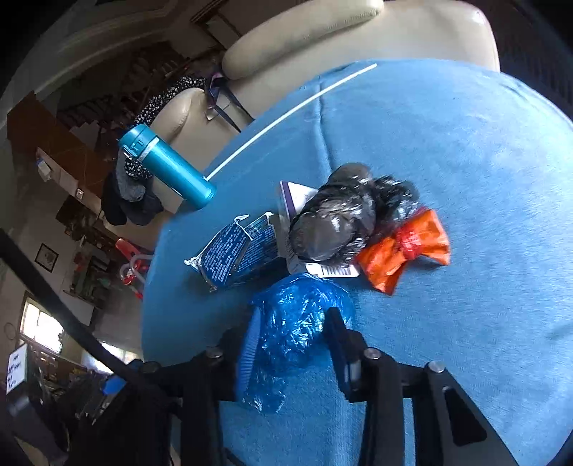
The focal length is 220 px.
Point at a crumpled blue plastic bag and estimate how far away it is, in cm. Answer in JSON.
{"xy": [297, 333], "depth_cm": 11.7}
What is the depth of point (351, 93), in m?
0.34
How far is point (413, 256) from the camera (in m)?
0.14
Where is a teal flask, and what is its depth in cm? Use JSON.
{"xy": [168, 165], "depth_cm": 34.4}
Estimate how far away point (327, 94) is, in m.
0.40
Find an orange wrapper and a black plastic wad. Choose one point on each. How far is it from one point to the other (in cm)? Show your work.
Orange wrapper: at (408, 247), depth: about 13.4 cm
Black plastic wad: at (344, 219), depth: about 12.8 cm
Gap across the image: about 5.1 cm
Depth gap = 13.4 - 12.8 = 0.6 cm
Total distance = sqrt(gap across the image^2 + depth gap^2) = sqrt(5.1^2 + 0.6^2) = 5.1 cm
